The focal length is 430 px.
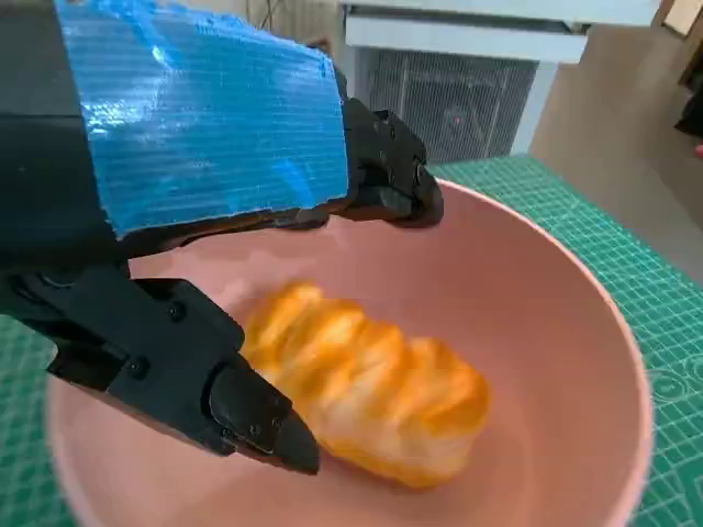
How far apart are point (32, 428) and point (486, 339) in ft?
0.755

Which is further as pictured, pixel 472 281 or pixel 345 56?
pixel 345 56

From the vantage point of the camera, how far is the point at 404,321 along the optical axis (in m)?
0.241

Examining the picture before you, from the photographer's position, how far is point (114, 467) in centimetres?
13.1

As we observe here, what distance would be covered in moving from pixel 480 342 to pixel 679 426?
0.118m

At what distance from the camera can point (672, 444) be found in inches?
8.57

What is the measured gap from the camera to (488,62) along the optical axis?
1.009 m

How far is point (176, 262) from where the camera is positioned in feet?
0.634

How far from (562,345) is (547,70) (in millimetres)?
1017

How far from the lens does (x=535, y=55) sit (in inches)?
36.67

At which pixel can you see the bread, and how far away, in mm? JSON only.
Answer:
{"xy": [369, 395], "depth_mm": 171}

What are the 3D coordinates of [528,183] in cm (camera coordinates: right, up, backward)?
(17.0, 7.9, -40.9)

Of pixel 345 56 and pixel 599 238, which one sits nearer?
pixel 599 238

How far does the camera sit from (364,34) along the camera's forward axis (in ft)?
3.023

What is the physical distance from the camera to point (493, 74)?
1.024 metres

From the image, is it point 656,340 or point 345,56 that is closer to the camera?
point 656,340

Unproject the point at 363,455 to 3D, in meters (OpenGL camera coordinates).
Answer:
(0.005, -0.074, -0.169)

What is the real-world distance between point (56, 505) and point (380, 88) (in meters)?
1.057
